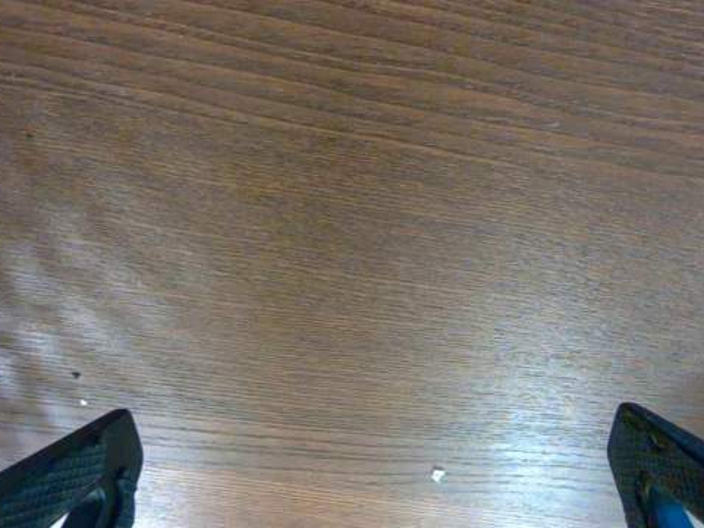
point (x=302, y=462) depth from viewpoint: 23.7 cm
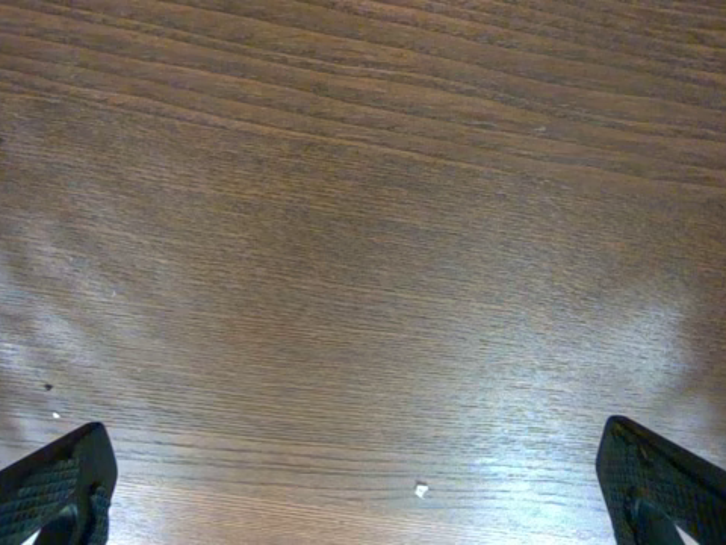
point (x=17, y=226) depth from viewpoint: 18.2 cm
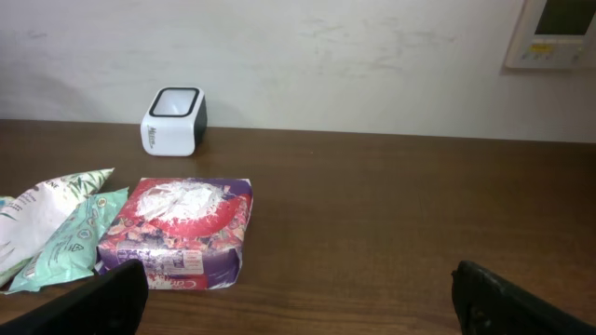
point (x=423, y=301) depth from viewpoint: 28.3 cm
